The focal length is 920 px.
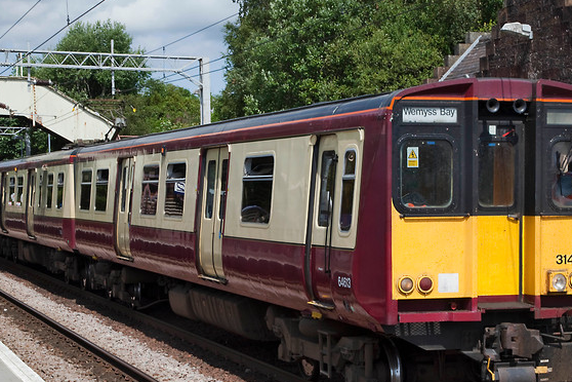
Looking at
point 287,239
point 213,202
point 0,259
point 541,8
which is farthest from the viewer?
point 0,259

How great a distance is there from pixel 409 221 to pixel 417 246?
25 cm

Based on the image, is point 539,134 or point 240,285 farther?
point 240,285

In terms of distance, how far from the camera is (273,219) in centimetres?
1066

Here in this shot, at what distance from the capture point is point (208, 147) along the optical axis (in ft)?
42.1

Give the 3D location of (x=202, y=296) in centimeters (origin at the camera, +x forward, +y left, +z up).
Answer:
(1367, 124, -156)

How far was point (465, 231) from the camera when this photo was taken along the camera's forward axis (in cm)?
858

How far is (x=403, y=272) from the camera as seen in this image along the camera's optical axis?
329 inches

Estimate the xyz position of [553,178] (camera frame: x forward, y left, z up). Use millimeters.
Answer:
(8833, -2571, 124)

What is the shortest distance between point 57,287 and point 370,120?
52.4 feet

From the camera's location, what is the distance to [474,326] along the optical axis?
28.3 ft

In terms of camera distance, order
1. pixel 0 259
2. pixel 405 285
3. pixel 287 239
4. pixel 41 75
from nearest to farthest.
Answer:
pixel 405 285, pixel 287 239, pixel 0 259, pixel 41 75

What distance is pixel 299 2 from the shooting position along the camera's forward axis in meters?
36.1

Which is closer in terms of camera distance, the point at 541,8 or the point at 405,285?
the point at 405,285

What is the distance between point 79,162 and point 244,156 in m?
9.10

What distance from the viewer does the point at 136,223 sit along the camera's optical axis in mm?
15692

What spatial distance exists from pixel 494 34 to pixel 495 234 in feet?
42.7

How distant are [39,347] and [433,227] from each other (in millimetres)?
8186

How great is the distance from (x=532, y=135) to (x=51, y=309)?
1271cm

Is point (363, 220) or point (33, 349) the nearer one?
point (363, 220)

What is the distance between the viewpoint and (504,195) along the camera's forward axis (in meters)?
8.81

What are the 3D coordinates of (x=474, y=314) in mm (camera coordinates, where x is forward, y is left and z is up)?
(8466, -1741, -1143)

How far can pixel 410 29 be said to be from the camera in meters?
40.3
